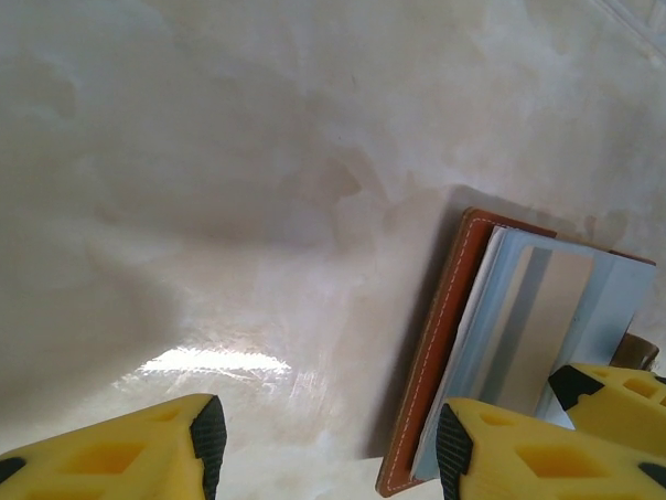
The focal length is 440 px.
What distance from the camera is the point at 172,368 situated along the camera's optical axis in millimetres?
107

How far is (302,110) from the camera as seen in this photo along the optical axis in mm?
105

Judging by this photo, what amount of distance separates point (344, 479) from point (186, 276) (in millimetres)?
102

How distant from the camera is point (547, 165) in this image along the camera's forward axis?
0.161m

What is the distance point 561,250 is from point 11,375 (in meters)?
0.169

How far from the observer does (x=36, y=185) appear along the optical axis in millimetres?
81

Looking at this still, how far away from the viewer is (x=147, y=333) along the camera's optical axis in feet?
0.330

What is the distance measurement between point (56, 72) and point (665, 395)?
219 mm

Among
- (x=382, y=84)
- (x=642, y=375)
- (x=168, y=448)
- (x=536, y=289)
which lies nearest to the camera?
(x=168, y=448)

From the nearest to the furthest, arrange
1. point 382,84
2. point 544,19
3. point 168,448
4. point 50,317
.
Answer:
point 168,448 < point 50,317 < point 382,84 < point 544,19

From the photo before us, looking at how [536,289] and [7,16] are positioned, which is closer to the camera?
[7,16]

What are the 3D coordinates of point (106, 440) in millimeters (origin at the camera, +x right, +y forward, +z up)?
(-37, 69, -31)

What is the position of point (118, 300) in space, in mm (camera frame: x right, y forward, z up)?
(-48, 95, -11)

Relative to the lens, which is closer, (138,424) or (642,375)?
(138,424)

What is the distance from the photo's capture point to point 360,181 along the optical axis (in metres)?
0.119

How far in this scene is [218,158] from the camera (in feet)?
0.319

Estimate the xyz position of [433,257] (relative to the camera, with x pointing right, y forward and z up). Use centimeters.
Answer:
(3.3, 14.4, -0.3)

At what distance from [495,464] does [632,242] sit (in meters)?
0.203

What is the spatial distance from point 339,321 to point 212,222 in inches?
2.00

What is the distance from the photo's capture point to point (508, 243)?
0.467ft

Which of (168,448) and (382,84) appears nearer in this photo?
(168,448)

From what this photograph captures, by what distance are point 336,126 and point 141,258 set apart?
0.057 metres

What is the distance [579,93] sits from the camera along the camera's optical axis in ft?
0.521
